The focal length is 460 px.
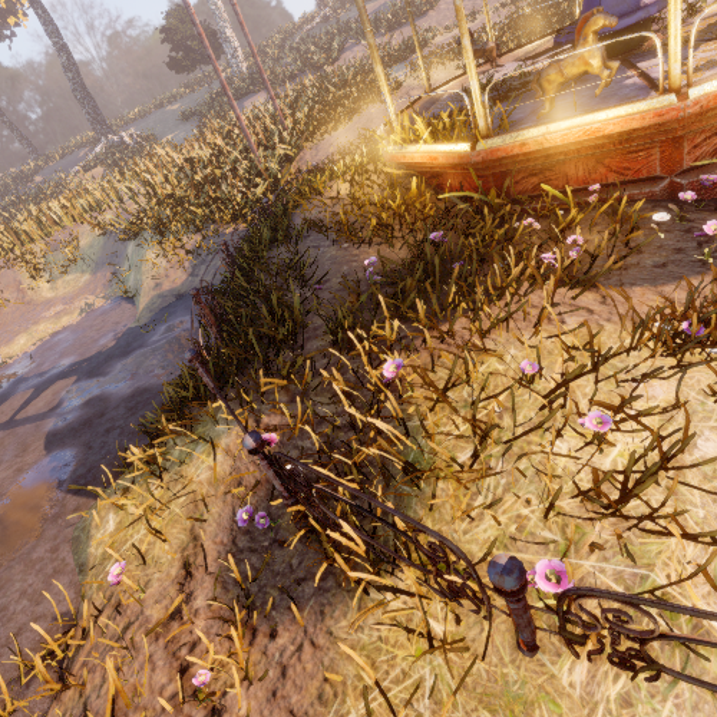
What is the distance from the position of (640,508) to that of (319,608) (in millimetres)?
2280

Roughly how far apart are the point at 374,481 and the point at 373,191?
19.2ft

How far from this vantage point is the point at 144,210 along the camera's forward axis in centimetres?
1328

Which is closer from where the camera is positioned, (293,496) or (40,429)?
(293,496)

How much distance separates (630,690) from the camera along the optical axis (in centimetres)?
226

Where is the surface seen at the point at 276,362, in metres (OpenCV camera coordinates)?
(-0.98, 0.03, 5.32)

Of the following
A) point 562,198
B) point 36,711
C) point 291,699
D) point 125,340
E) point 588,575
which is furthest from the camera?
point 125,340

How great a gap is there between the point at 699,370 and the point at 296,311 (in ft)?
12.7

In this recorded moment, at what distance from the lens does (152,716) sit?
3.23m

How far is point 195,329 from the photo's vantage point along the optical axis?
9114 mm

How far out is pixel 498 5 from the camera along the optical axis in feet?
71.6

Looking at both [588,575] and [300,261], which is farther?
[300,261]

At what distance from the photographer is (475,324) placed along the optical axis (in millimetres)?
3881

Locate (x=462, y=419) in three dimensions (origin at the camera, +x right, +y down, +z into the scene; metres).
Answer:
(0.73, 0.43, 3.38)

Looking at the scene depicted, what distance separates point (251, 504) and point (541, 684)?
113 inches

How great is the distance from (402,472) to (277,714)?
175cm

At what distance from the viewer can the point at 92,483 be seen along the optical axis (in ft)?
20.1

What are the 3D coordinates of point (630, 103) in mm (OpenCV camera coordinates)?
(2758, -2617, 4820)

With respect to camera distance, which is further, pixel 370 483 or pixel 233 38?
pixel 233 38

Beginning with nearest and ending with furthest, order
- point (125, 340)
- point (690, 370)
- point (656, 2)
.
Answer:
point (690, 370) → point (656, 2) → point (125, 340)

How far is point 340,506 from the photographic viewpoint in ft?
12.2

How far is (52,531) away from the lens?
5626 millimetres

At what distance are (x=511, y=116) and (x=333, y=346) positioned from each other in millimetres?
4551
